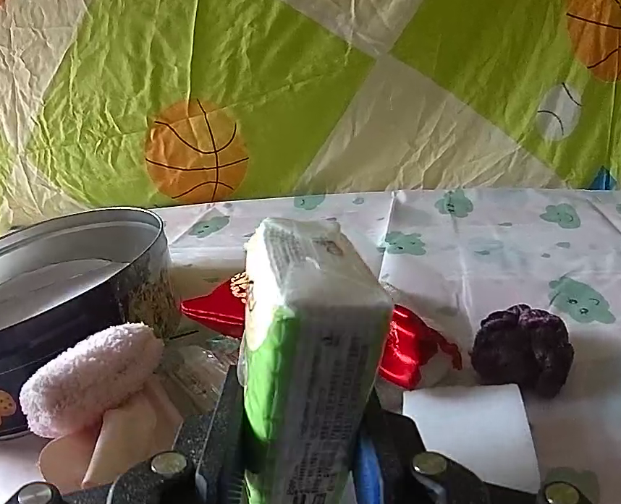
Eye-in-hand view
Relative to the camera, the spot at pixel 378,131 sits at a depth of 51.4 cm.
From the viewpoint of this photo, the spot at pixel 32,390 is 16.3 cm away.
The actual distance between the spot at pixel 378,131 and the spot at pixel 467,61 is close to 13.9 cm.
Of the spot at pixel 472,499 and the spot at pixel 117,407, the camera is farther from the spot at pixel 117,407.
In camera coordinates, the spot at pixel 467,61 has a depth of 45.4 cm.
